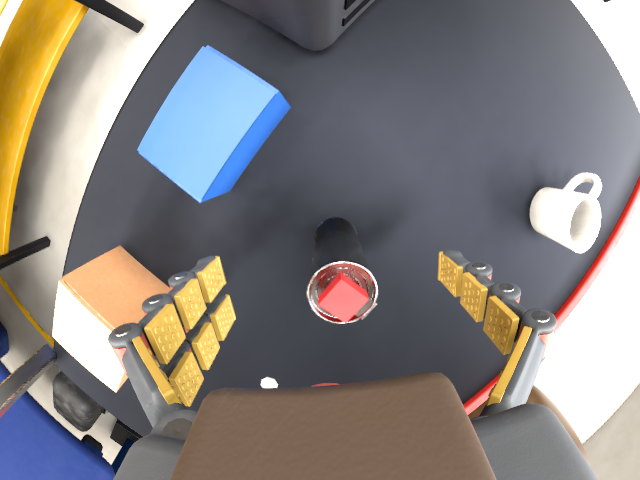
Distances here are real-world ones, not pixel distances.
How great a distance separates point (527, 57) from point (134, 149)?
451 mm

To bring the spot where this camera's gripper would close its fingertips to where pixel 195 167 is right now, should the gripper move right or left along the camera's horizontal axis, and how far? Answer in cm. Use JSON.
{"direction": "left", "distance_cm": 9.8}

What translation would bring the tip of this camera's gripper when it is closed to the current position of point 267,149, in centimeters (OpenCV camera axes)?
(-5.7, -10.8, 8.9)

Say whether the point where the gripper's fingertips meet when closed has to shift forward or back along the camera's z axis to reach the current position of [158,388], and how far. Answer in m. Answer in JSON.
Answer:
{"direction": "back", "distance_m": 0.106}

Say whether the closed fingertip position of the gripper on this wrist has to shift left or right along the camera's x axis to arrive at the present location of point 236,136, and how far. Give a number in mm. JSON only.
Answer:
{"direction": "left", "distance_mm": 66}

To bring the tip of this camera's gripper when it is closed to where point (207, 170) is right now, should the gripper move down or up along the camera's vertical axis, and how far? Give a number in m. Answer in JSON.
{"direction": "up", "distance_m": 0.073}

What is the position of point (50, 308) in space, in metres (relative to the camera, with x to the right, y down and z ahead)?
(-2.063, 0.524, 1.449)

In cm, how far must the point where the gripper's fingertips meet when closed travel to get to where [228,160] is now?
11.3

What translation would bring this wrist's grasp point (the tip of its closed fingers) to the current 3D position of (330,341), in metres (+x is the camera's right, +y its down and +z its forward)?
(0.005, 0.094, 0.147)

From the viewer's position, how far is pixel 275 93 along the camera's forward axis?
176 mm

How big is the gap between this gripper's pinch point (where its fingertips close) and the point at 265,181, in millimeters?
139

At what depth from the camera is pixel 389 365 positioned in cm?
32.4

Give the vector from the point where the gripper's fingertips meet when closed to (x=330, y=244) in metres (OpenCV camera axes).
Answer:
(0.000, -0.020, 0.028)

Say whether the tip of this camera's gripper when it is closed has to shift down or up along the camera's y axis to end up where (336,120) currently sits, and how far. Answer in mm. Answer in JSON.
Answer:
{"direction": "up", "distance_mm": 133}

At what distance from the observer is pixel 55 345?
1.150 ft

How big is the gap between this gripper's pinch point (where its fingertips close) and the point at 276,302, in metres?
0.151

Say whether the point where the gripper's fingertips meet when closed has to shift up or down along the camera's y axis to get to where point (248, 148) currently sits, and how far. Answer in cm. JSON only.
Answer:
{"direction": "up", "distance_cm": 9.8}

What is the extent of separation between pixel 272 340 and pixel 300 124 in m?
0.237

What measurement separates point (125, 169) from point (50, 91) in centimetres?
182.4

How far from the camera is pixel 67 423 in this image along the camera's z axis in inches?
77.82
